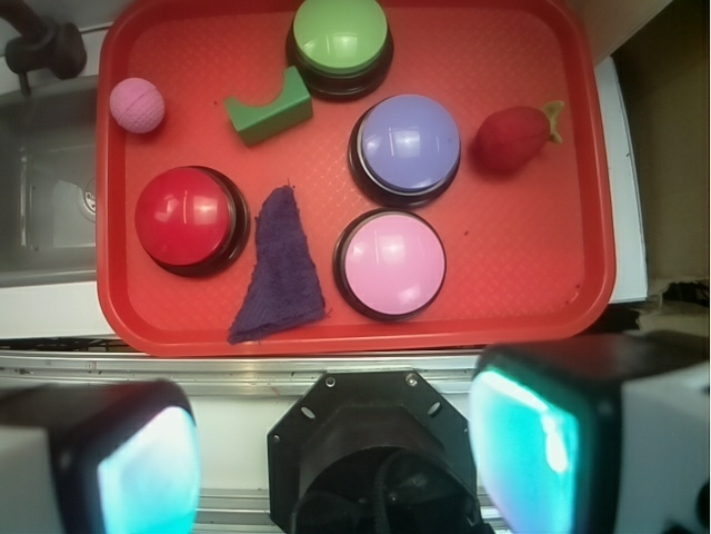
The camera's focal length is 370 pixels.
Tell me how wide the red button located at (183,215) is. (in mm) A rough figure will do.
Answer:
83 millimeters
